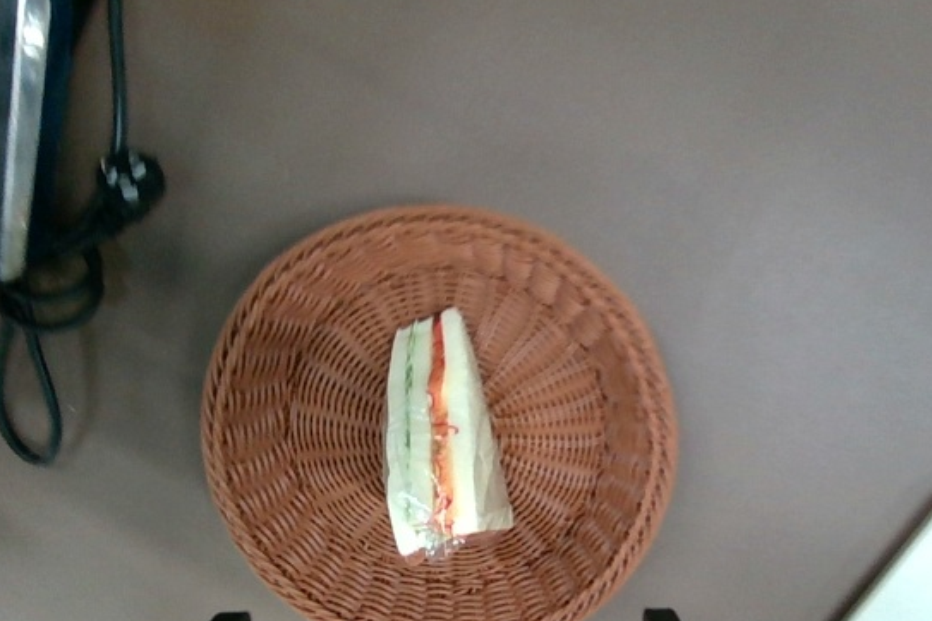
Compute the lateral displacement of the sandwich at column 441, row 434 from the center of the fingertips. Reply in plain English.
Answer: The left/right displacement of the sandwich at column 441, row 434 relative to the tool tip is 3.7 centimeters to the left.
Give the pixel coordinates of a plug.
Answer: column 127, row 179
